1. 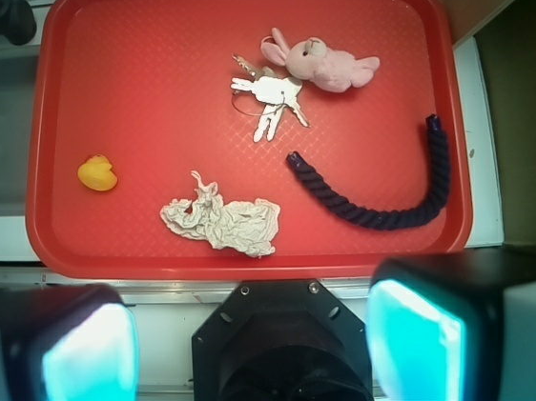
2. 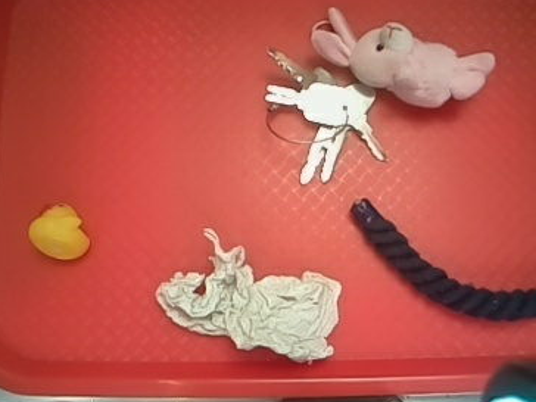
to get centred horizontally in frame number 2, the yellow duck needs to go right.
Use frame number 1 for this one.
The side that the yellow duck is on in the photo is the left.
